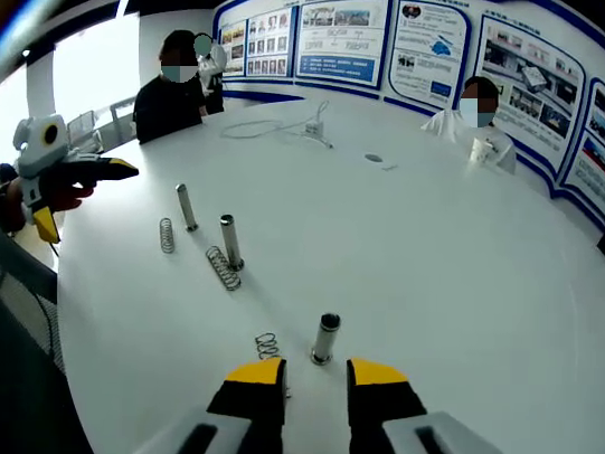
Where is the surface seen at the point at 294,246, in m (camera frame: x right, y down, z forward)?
(-0.008, 0.021, 0.249)

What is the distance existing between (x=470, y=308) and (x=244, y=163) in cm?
41.2

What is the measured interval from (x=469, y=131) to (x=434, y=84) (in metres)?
0.994

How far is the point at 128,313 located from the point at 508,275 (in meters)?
0.450

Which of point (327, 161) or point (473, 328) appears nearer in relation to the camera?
point (473, 328)

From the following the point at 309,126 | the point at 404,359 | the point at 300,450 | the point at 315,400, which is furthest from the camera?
the point at 309,126

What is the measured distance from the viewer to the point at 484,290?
0.205m

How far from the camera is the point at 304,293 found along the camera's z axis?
202mm

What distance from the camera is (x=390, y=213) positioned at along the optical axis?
0.311 m

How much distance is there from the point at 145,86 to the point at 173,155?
82.1cm

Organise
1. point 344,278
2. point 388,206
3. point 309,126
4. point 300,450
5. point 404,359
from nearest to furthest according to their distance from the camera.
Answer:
point 300,450 < point 404,359 < point 344,278 < point 388,206 < point 309,126

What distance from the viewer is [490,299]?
195 millimetres

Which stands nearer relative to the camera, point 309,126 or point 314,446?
point 314,446

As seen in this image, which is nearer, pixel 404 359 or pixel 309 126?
pixel 404 359

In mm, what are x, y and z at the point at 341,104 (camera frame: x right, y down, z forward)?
(188, -628, 1075)

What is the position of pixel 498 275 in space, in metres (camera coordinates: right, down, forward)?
(0.254, 0.057, 0.224)

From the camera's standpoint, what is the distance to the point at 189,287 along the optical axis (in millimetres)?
199

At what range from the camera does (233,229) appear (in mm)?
193

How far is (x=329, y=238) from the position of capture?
262mm

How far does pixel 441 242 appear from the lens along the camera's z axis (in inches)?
10.54

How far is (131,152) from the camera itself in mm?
527

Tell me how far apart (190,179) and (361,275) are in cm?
32.0

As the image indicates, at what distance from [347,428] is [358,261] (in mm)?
162
